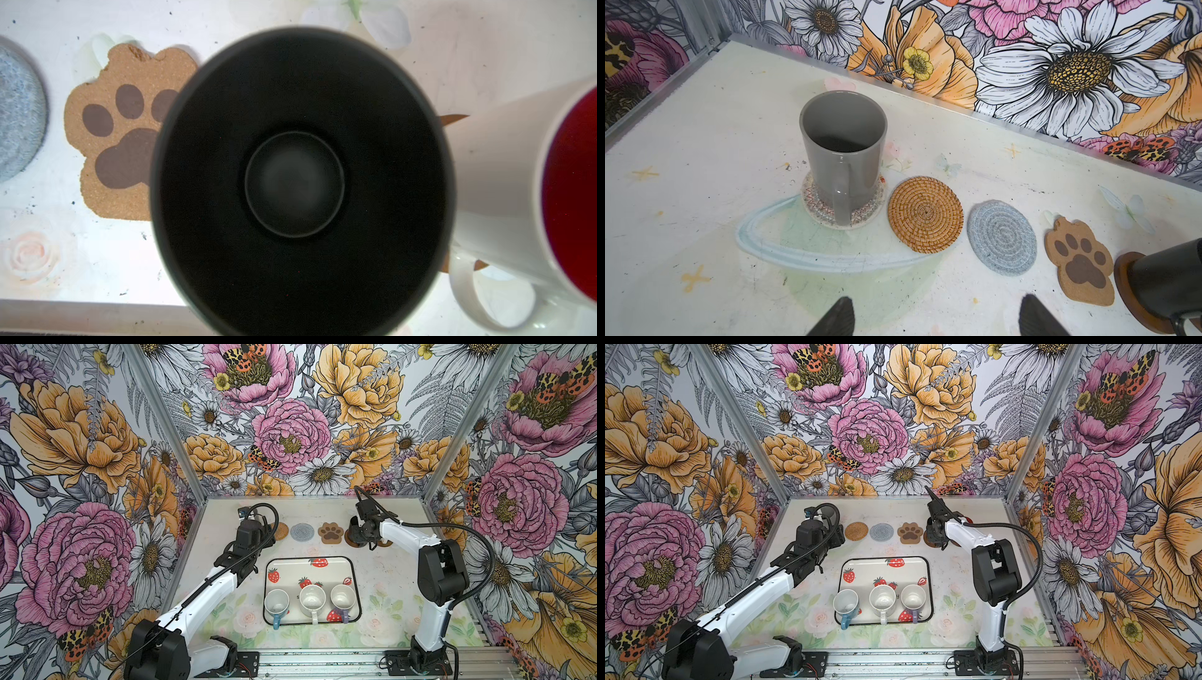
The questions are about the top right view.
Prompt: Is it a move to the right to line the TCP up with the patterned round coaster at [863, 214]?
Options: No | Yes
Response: No

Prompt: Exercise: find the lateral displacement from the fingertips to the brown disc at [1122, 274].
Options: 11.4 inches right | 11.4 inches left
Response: 11.4 inches right

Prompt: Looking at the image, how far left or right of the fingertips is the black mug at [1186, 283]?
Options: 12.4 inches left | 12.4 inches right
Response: 12.4 inches right

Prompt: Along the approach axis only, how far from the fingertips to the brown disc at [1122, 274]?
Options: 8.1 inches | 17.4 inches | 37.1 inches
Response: 8.1 inches

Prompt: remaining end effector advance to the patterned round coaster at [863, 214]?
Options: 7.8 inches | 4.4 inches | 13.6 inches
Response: 7.8 inches

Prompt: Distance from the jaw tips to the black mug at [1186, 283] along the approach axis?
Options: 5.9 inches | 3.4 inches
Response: 5.9 inches

